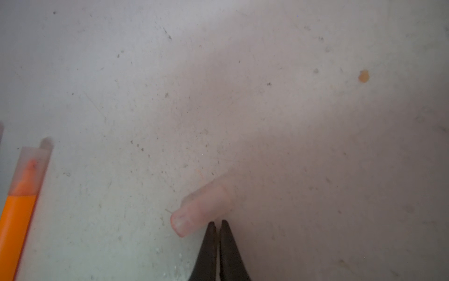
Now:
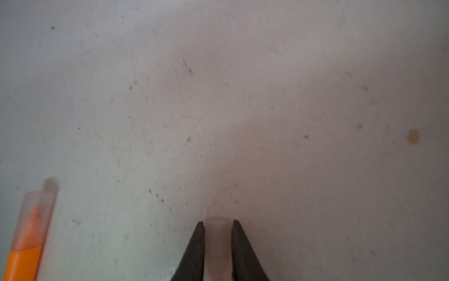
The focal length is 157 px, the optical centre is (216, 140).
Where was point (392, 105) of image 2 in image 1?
[345, 50]
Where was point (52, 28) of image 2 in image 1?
[54, 13]
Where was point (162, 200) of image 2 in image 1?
[142, 149]
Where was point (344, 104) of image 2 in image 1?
[302, 53]
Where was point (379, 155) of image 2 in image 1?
[333, 94]
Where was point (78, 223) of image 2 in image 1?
[69, 174]
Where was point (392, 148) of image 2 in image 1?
[344, 87]
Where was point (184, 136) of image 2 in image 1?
[163, 93]
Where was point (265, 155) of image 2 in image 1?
[233, 103]
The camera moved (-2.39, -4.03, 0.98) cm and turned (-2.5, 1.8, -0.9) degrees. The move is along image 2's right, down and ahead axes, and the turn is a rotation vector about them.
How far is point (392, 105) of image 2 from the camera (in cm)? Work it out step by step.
In image 1: (345, 50)
Lens distortion: small, but non-square pixels can throw off triangulation
Estimated depth ≈ 9.7 cm
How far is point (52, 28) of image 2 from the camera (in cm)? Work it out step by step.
In image 1: (54, 13)
Lens distortion: small, but non-square pixels can throw off triangulation
Estimated depth ≈ 15.4 cm
